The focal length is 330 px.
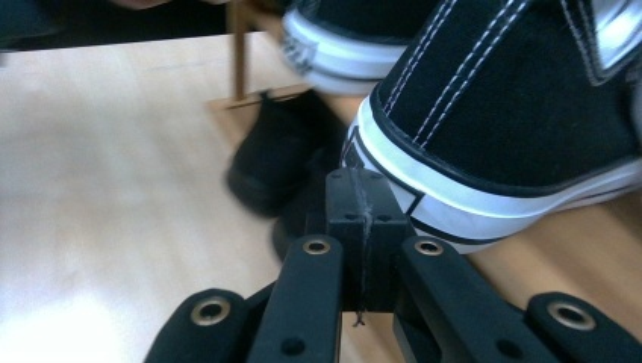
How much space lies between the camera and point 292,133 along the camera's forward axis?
27.8cm

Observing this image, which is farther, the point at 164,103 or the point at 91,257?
the point at 164,103

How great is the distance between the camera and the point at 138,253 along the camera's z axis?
0.978ft

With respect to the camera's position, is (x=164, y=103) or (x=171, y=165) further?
(x=164, y=103)

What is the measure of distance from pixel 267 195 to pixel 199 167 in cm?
11.2

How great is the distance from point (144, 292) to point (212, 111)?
240 mm

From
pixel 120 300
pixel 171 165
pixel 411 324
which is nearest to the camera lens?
pixel 411 324

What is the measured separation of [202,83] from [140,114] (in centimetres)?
10.2

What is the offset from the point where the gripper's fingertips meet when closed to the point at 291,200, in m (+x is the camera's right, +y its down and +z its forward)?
(-0.037, 0.013, 0.213)

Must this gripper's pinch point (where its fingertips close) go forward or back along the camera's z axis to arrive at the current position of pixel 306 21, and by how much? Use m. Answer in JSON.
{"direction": "forward", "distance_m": 0.060}

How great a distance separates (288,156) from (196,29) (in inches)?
17.50

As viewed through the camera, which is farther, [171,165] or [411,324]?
[171,165]

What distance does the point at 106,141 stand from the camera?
37.6 centimetres

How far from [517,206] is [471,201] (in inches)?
0.84

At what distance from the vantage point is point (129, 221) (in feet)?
1.039

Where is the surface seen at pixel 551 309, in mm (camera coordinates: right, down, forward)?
(40, 22, 57)

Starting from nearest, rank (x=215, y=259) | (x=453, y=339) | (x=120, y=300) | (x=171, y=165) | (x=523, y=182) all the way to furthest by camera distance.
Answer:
(x=453, y=339) → (x=523, y=182) → (x=120, y=300) → (x=215, y=259) → (x=171, y=165)

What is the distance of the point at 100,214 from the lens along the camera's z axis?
0.316 metres

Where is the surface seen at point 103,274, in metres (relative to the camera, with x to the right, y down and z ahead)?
(-0.186, 0.080, 0.281)

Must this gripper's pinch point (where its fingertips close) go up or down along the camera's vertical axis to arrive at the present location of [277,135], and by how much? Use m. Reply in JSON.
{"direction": "up", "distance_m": 0.046}

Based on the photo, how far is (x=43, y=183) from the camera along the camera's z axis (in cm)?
32.5

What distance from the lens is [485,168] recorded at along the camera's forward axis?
0.140 meters

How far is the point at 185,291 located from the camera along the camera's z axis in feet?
0.934

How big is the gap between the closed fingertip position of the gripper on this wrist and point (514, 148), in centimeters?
7.8

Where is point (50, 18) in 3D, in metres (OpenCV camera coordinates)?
(-0.168, -0.101, 0.203)

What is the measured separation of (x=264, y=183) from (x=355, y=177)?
0.663ft

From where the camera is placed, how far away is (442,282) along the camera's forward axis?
0.063 m
